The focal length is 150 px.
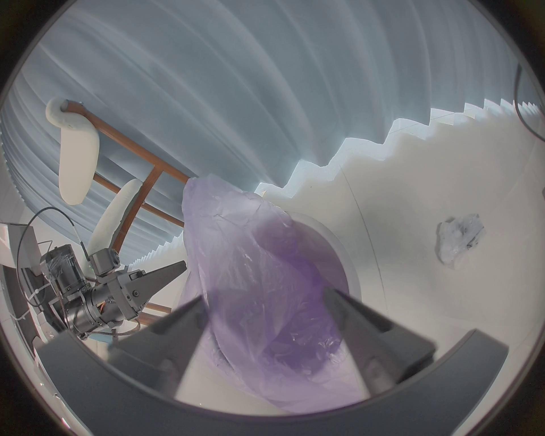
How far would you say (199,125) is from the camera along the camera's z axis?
38.4cm

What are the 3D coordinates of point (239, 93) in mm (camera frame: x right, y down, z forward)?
(-86, -326, 310)

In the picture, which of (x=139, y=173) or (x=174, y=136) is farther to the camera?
(x=139, y=173)

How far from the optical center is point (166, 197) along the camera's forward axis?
59.6cm

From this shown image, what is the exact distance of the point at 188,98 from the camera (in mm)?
293

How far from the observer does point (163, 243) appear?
3.392ft

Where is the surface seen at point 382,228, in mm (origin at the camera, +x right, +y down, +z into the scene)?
(267, 26, 305)

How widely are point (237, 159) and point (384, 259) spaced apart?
1.810ft

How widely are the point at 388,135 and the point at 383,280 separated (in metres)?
0.46

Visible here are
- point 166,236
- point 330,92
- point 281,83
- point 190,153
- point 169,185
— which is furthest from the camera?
point 166,236

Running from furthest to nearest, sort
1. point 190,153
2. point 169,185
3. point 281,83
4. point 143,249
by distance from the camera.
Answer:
1. point 143,249
2. point 169,185
3. point 190,153
4. point 281,83

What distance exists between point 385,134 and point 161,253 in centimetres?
153.0

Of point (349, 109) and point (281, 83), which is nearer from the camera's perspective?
point (281, 83)

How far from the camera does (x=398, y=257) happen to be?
0.846ft

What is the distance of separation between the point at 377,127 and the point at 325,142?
170mm

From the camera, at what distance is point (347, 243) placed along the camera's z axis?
0.34 metres

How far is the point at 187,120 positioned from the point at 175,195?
35.0cm

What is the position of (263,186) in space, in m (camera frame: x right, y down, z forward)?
(-0.038, -0.139, 0.644)

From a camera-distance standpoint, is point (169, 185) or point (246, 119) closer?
point (246, 119)

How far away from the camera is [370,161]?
1.284 ft

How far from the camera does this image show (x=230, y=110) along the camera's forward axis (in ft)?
1.05

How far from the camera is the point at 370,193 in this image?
14.06 inches

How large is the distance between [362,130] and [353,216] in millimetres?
291
